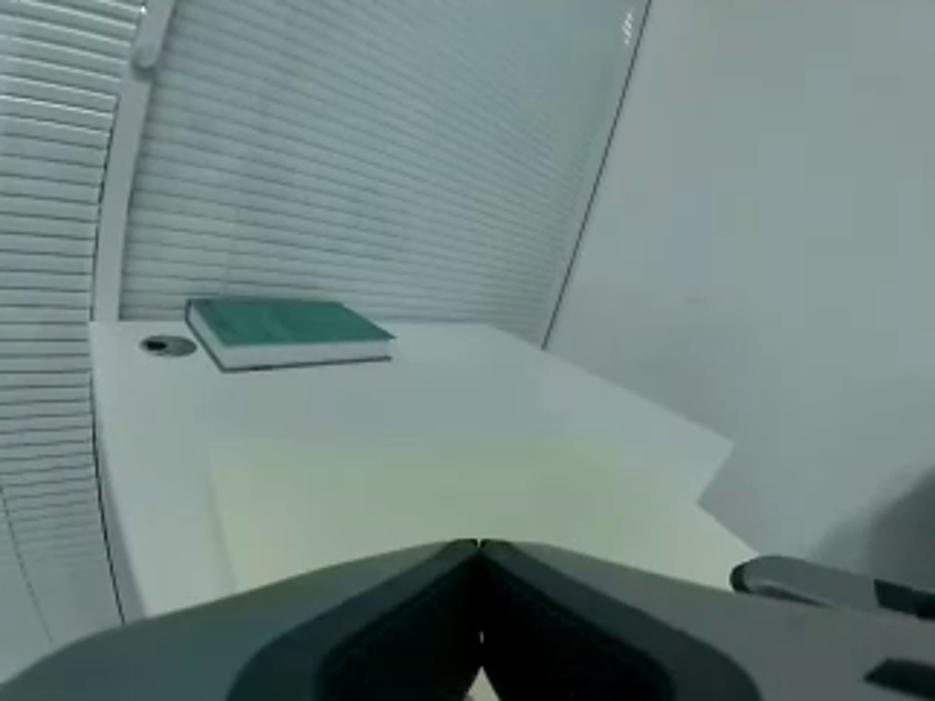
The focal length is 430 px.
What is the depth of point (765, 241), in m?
0.98
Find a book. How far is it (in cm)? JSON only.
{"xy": [244, 331], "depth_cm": 50.7}
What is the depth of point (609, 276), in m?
1.21
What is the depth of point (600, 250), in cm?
121.5
